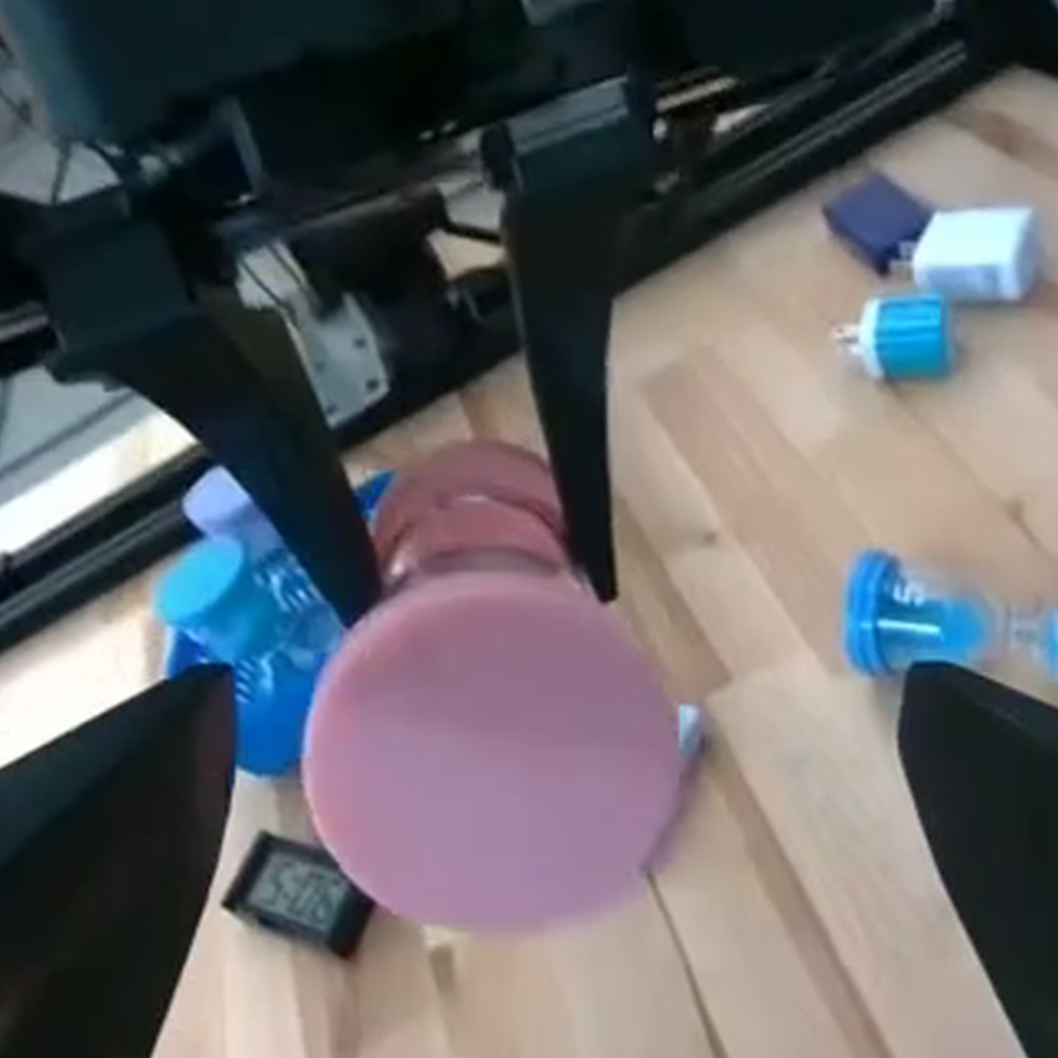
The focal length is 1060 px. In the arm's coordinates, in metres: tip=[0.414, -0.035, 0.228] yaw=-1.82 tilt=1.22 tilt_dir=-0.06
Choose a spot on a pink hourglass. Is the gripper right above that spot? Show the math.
Pink hourglass: at (488, 752)
Where the gripper would land: (608, 745)
Offset right in the picture ≈ -0.013 m
Offset up in the picture ≈ 0.002 m
Picture right, in the arm's axes = (cos(yaw), sin(yaw)) = (cos(-1.82), sin(-1.82)) = (-0.247, -0.969)
Picture up, in the arm's axes = (-sin(yaw), cos(yaw)) = (0.969, -0.247)
Move = offset right × picture right + offset up × picture up = -0.013 × (-0.247, -0.969) + 0.002 × (0.969, -0.247) = (0.005, 0.012) m
New position = tip + move = (0.414, -0.035) + (0.005, 0.012) = (0.419, -0.023) m
Length of the move = √(0.005² + 0.012²) = 0.013 m
Lined up (within 0.02 m)? 0.013 < 0.02, so yes
